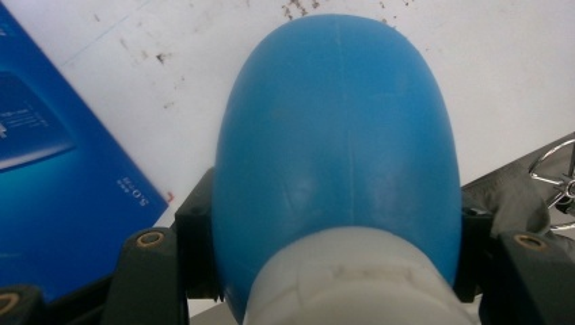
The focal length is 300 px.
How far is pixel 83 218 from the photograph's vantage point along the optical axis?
21.0 cm

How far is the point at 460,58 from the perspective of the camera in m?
0.261

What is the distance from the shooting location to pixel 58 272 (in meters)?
0.176

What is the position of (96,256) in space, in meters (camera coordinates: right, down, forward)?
(-0.134, 0.066, 0.205)

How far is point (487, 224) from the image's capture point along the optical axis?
0.076 meters

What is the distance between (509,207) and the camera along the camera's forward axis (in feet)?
1.349

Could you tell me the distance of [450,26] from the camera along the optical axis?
252 mm

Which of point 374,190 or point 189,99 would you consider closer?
point 374,190

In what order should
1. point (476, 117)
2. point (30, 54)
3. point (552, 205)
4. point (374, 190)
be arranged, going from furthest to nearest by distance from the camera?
1. point (552, 205)
2. point (476, 117)
3. point (30, 54)
4. point (374, 190)

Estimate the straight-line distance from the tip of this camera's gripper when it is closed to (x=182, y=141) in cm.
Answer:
20.6

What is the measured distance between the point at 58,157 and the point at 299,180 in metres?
0.227

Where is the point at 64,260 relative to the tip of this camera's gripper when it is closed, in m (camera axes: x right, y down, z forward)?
(-0.149, 0.054, 0.069)

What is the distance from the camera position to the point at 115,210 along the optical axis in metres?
0.241

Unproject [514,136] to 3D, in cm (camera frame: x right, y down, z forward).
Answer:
(22.4, -2.6, 28.8)

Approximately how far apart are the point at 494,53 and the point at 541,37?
0.134ft

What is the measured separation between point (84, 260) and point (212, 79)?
0.560 ft

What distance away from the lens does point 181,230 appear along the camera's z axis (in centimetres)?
7.7

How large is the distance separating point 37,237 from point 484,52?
36.5cm

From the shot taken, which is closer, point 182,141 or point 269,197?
point 269,197

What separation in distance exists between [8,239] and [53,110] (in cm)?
11.4

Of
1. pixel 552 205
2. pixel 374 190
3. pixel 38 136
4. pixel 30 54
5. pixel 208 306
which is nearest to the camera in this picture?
pixel 374 190

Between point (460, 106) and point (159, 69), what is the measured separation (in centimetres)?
27.9

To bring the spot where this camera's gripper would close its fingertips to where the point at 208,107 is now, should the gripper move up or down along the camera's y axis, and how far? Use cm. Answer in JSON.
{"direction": "up", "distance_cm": 5.9}

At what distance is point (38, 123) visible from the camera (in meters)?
0.214

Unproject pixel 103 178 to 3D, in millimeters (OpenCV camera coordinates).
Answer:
(-155, 13, 246)

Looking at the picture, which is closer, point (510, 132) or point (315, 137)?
point (315, 137)

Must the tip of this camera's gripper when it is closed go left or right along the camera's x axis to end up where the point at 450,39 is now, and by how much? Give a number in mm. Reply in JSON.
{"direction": "right", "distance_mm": 133}
